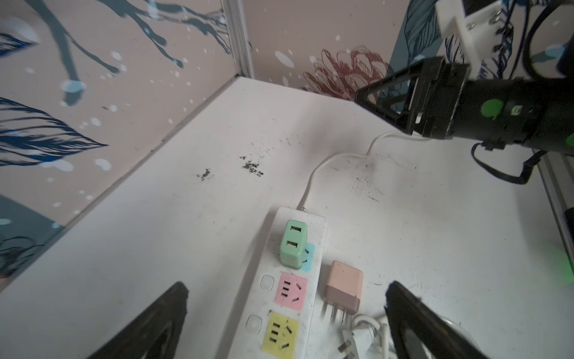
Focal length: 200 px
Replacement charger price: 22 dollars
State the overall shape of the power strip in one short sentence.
The power strip is a long rectangle.
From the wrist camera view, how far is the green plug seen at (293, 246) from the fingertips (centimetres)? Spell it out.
Fourteen centimetres.
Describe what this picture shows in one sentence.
A white power strip with a green USB charger plugged into it lies on a white table beside a pink charger and a white cable, with a robotic gripper at the upper right and a patterned wall behind.
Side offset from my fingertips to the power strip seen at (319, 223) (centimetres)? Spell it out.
Five centimetres right.
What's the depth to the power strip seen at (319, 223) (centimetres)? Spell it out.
Twenty-nine centimetres.
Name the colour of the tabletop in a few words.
White
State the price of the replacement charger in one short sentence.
The replacement charger costs 22 dollars.
